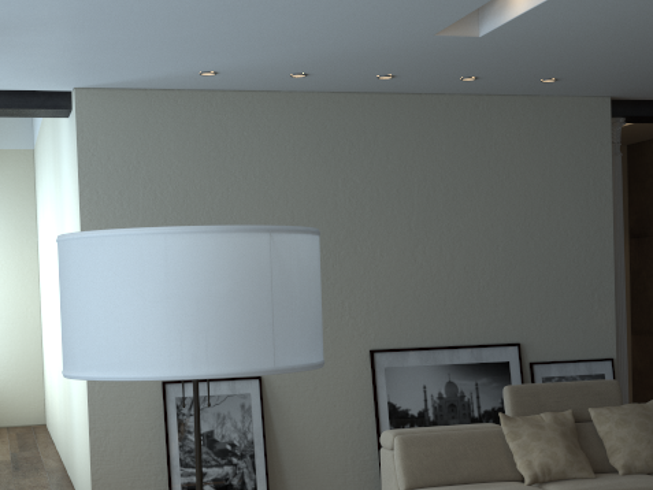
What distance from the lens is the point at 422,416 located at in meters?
8.77

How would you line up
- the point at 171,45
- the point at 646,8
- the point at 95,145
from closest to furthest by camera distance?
the point at 646,8, the point at 171,45, the point at 95,145

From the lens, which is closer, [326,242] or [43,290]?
[326,242]

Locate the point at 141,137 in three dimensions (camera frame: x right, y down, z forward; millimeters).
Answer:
(-1264, -729, 8430)

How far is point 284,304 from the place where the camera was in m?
3.04

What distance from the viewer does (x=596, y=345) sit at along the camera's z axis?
9278 mm

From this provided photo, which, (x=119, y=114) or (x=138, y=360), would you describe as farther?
(x=119, y=114)

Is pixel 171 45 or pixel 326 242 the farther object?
pixel 326 242

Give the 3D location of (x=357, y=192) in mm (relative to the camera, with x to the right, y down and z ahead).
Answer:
(228, -376, 8825)

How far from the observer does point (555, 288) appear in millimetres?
9206

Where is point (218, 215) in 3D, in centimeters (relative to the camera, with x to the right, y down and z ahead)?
(-75, -20, 854)

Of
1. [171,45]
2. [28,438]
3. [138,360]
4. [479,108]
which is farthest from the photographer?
[28,438]

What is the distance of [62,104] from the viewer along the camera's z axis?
28.2 ft

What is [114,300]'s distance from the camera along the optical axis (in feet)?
9.72

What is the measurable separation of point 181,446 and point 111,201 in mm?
1742

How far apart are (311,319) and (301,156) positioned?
565 cm

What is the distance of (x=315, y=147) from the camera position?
345 inches

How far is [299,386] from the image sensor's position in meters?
8.64

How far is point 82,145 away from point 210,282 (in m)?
5.61

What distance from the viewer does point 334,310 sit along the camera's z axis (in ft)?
28.7

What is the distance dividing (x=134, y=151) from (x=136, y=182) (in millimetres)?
214

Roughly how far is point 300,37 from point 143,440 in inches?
121

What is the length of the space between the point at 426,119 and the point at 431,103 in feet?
0.43
